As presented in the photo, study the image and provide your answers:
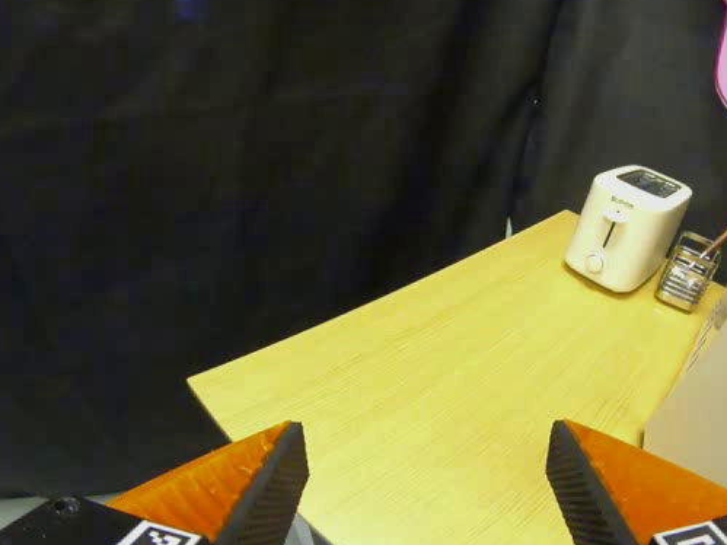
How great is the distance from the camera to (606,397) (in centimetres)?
40.5

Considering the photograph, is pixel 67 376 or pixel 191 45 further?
pixel 67 376

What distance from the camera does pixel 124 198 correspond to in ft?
1.567

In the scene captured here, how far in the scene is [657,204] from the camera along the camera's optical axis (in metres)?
0.496

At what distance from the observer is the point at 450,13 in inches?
22.77

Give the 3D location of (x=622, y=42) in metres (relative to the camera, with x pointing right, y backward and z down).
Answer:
(0.446, -0.632, -0.456)

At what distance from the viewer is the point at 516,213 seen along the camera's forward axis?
90.5 cm

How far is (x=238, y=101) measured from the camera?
1.620 feet

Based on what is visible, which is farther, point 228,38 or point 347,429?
point 228,38

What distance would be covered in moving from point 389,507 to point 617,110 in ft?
2.560

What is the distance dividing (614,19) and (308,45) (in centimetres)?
56.1

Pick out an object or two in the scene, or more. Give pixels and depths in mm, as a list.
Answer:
- white toaster (628, 228): 518 mm
- wooden table (446, 383): 410 mm

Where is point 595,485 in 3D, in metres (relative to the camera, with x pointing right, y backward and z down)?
(0.056, -0.098, 0.065)

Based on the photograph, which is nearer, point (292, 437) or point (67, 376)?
point (292, 437)

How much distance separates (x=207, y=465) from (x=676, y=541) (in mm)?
117

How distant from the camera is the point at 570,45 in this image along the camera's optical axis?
0.683 meters

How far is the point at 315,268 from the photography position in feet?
2.282

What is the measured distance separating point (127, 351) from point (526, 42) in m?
0.832
